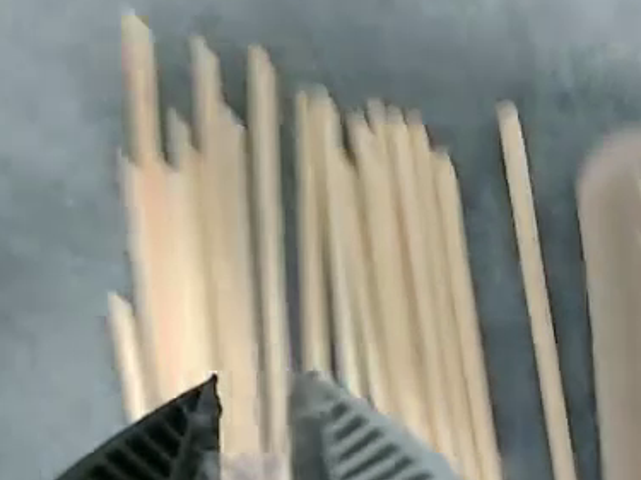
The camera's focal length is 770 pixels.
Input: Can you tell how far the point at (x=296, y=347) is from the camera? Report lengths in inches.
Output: about 8.9 inches
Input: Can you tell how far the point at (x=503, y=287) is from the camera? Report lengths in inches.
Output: about 8.7 inches
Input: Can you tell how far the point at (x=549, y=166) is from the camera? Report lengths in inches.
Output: about 8.6 inches
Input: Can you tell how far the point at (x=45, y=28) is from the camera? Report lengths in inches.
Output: about 9.3 inches
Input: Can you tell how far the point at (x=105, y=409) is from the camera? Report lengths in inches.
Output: about 9.2 inches
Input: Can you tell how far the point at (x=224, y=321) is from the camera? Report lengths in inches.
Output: about 9.0 inches
